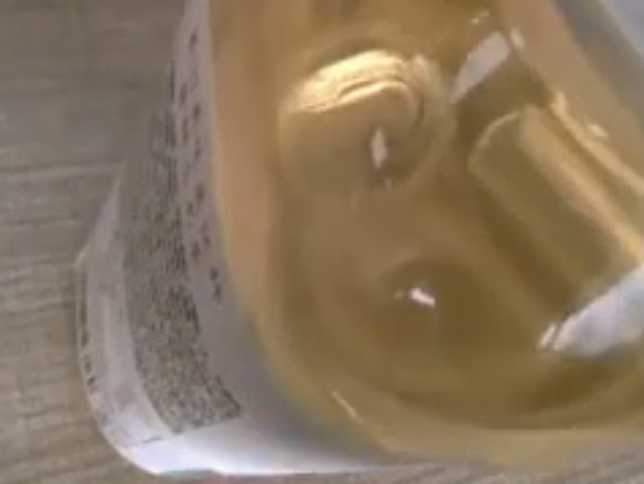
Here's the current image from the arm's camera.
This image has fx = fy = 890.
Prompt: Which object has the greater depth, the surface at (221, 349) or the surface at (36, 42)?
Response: The surface at (36, 42).

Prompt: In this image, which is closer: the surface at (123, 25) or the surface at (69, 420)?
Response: The surface at (69, 420).

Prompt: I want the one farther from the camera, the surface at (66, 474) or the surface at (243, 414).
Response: The surface at (66, 474).

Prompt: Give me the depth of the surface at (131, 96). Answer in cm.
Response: Approx. 22.0 cm.

